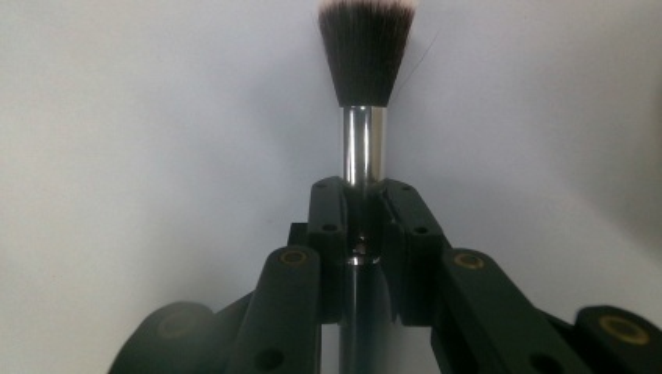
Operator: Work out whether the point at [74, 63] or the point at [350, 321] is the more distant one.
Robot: The point at [74, 63]
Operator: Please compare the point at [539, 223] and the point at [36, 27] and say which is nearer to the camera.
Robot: The point at [539, 223]
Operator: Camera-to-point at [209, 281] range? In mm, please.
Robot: Approx. 127 mm
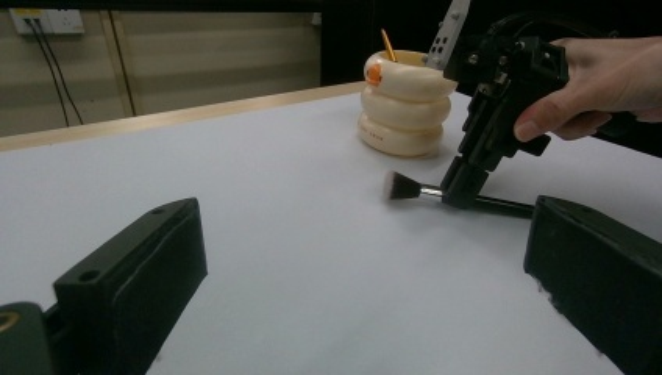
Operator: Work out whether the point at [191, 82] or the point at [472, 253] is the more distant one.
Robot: The point at [191, 82]
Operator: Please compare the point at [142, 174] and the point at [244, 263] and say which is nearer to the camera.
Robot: The point at [244, 263]
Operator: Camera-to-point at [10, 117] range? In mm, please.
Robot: Approx. 1123 mm
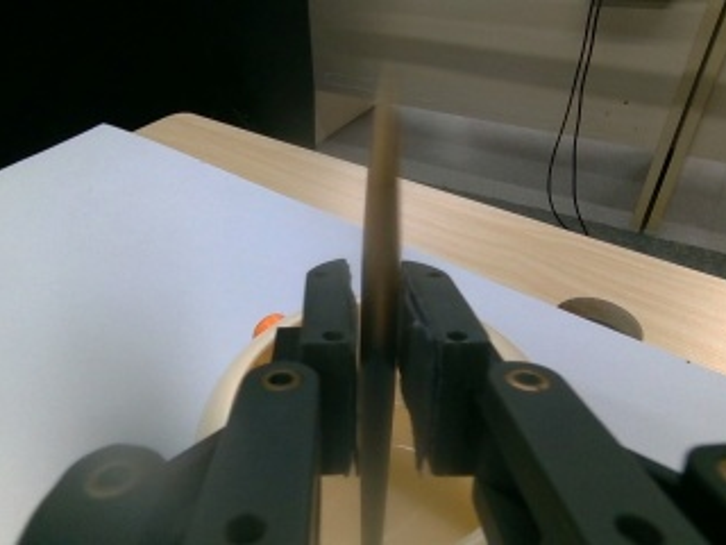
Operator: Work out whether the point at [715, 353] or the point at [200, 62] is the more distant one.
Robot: The point at [200, 62]
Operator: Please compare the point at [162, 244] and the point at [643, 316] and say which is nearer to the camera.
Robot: The point at [643, 316]
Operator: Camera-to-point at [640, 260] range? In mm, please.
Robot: Approx. 350 mm
